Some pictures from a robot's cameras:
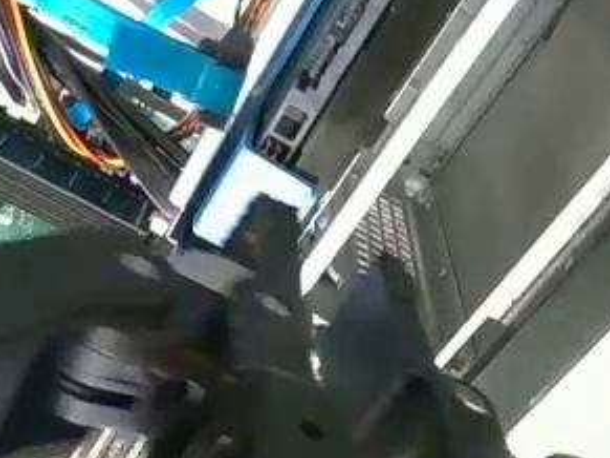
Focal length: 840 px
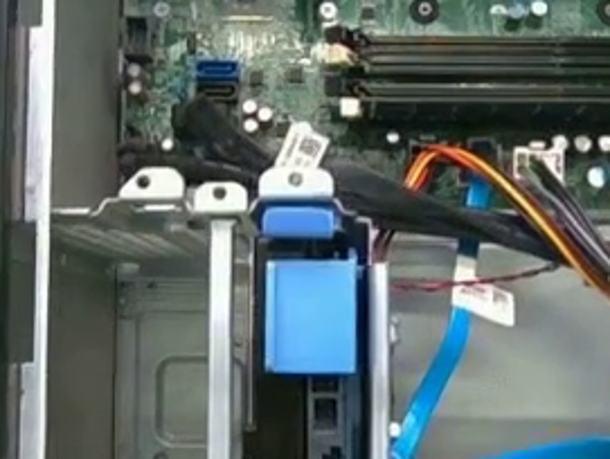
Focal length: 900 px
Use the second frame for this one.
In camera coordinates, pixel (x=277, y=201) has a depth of 21 centimetres.
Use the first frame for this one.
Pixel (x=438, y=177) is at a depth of 36 centimetres.
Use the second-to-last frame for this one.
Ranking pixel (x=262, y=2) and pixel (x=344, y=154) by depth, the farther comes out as pixel (x=262, y=2).
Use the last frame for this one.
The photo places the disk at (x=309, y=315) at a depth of 21 centimetres.
